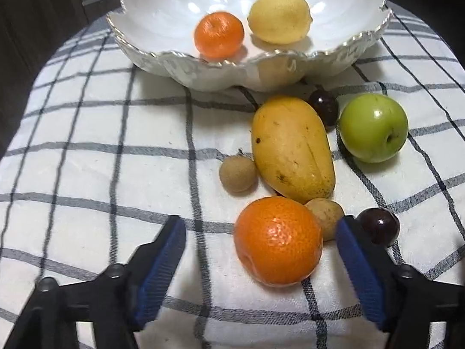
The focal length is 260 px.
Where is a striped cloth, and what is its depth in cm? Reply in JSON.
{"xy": [112, 148], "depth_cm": 18.7}
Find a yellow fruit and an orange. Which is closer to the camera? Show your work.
Yellow fruit: at (290, 148), depth ~ 15.0 cm
Orange: at (276, 233), depth ~ 10.9 cm
Compare the depths: 10.9 < 15.0
Closer to the camera: orange
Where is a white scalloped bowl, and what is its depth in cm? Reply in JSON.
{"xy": [153, 30], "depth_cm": 25.1}
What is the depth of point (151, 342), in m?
0.106
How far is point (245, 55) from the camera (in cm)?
24.4
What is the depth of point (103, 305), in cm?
5.5
